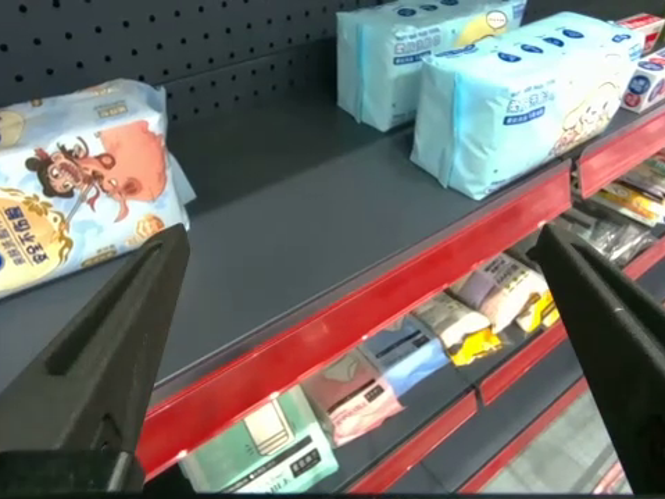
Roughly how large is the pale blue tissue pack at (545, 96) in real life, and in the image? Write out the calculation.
Actual span ≈ 21.2 cm
Endpoints: (416, 141), (633, 67)
Span in the image = √((633 - 416)² + (141 - 67)²) = 229 px
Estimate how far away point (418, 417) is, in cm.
70.9
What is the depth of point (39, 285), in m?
0.339
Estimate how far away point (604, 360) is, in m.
0.100
